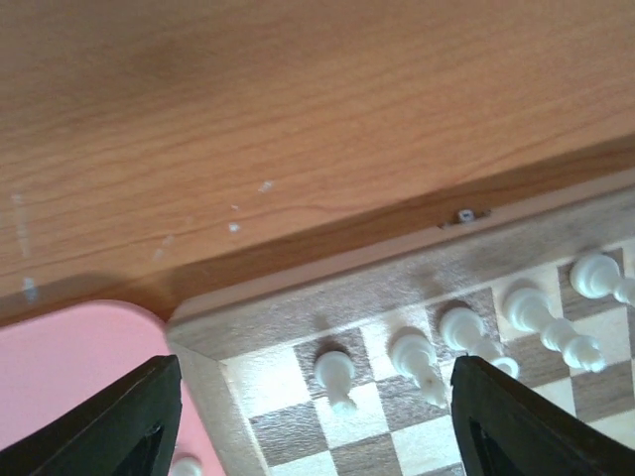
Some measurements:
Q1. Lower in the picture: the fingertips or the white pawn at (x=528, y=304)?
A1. the fingertips

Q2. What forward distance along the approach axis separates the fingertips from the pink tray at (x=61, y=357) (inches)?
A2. 2.9 inches

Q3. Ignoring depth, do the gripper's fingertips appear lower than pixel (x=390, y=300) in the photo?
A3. yes

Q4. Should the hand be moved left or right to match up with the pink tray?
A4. left

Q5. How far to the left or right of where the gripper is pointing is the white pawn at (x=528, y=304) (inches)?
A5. right: 3.6 inches

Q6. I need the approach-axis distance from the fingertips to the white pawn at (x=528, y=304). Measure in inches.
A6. 2.6 inches

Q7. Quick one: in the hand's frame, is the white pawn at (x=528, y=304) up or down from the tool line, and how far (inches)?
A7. down: 0.9 inches

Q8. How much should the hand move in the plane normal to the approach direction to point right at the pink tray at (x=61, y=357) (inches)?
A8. left: 4.9 inches, down: 2.4 inches

